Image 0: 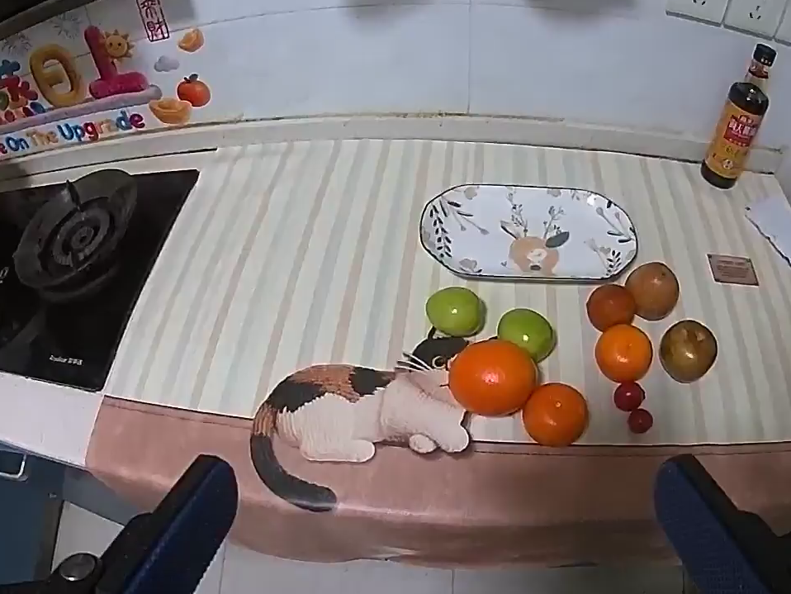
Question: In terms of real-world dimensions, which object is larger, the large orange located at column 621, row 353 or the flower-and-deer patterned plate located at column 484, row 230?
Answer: The flower-and-deer patterned plate

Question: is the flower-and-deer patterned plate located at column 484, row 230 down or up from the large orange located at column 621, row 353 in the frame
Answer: Up

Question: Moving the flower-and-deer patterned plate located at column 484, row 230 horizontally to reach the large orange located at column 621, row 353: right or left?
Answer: Right

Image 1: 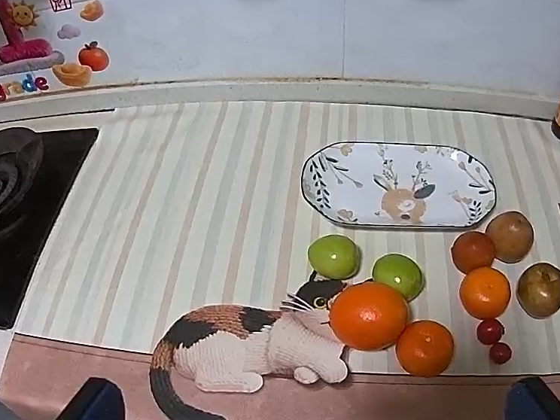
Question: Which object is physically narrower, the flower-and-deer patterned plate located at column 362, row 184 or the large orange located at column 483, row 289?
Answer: The large orange

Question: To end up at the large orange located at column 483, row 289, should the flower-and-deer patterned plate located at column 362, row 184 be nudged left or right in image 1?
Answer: Right

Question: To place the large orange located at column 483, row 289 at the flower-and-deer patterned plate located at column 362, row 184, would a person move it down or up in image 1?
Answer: Up

